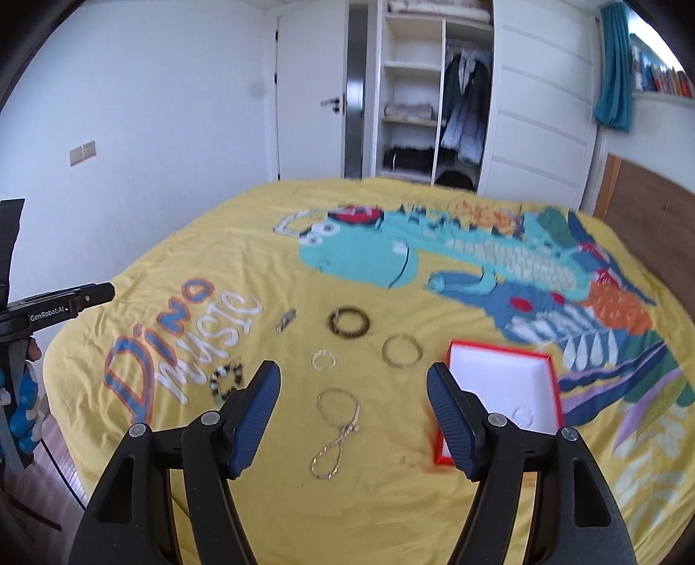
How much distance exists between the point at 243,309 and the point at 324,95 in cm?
181.9

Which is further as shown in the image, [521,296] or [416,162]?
[416,162]

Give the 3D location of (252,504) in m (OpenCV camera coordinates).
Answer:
(-0.126, 0.257, 0.240)

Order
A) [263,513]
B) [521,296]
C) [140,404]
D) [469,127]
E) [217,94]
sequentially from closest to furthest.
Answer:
[263,513]
[140,404]
[521,296]
[469,127]
[217,94]

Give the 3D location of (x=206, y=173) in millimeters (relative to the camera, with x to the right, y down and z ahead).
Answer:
(-1089, -912, 1612)

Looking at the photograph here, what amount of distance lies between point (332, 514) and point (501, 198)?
66.77 inches

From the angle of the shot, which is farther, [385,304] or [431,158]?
[431,158]

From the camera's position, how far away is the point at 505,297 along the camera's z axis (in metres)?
0.566

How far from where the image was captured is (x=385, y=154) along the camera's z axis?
1638 millimetres

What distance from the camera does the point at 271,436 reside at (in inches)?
12.77

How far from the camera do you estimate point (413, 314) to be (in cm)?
52.6

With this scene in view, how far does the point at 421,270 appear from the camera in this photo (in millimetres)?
644

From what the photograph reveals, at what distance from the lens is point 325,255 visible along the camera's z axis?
690 mm

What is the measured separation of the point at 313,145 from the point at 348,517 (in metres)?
2.214

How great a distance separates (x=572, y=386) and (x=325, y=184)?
1249 mm

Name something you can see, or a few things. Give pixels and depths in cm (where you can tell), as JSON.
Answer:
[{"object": "yellow cover", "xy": [269, 244], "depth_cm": 73.7}, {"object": "chain", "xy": [345, 434]}, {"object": "white wardrobe", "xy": [417, 87], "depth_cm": 148.6}]

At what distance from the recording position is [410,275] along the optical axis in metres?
0.627

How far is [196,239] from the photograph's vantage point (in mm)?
790
